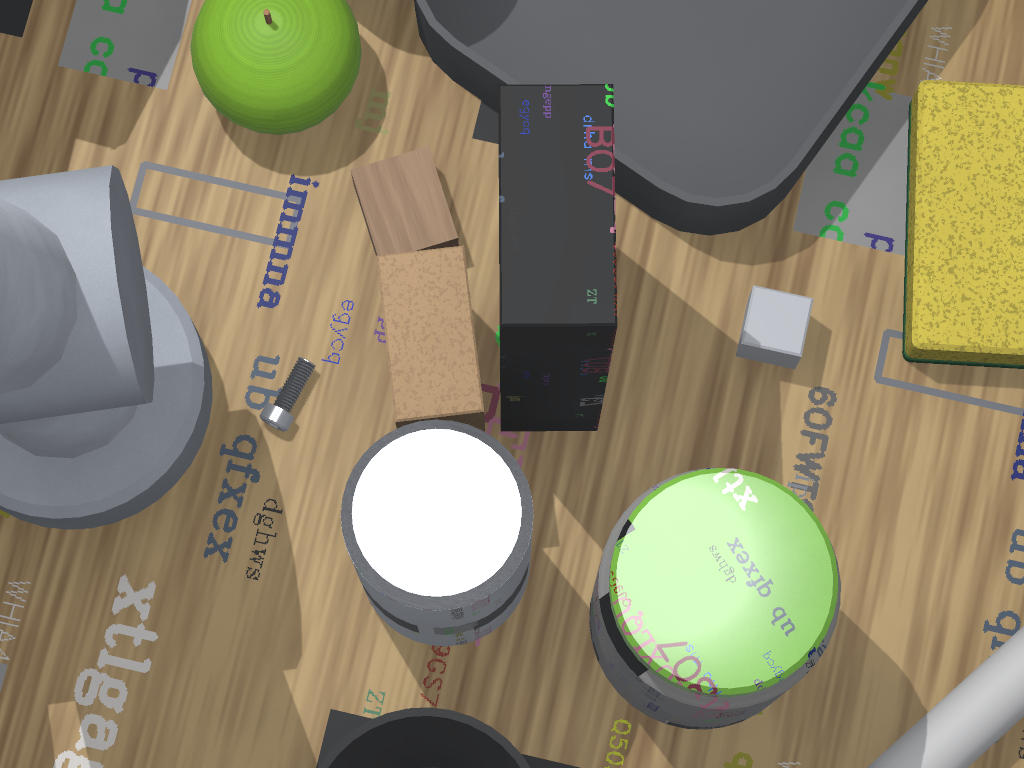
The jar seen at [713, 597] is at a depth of 83 centimetres.
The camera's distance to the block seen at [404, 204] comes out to 96 centimetres.
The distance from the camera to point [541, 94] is 81 centimetres.
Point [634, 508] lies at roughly 86 centimetres from the camera.
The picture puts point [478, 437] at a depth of 84 centimetres.
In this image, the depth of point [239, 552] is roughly 96 centimetres.
